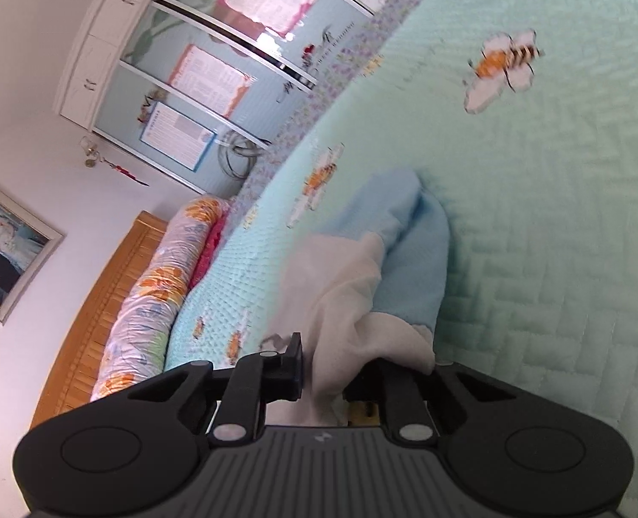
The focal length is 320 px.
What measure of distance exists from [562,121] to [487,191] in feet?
0.26

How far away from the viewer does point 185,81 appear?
2069 millimetres

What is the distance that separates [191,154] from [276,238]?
226.6 centimetres

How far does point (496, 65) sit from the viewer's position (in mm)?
248

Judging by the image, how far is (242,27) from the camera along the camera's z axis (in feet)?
5.99

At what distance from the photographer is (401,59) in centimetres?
52.3

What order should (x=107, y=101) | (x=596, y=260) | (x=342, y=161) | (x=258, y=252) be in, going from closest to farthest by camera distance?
(x=596, y=260) → (x=342, y=161) → (x=258, y=252) → (x=107, y=101)

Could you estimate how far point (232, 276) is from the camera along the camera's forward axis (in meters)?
0.81

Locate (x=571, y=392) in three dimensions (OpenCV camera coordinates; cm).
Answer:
(10.9, 5.7, 9.6)

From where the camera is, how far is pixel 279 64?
6.690ft

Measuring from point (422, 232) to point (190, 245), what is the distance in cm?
138.3

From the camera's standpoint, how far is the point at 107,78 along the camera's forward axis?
75.20 inches

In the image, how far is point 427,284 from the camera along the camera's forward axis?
16.5cm

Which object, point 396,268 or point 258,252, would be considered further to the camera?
point 258,252

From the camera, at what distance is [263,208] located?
0.88m

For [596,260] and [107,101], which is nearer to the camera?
[596,260]

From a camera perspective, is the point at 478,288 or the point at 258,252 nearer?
the point at 478,288

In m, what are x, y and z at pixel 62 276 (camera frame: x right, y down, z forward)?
(-1.484, 0.091, 1.388)

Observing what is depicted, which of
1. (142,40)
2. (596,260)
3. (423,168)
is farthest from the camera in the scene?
(142,40)

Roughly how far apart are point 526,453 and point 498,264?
14.6 centimetres

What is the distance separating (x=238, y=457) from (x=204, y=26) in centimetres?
263.2

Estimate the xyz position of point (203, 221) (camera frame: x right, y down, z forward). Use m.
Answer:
(-0.591, -0.191, 1.544)

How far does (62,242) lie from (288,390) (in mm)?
2129
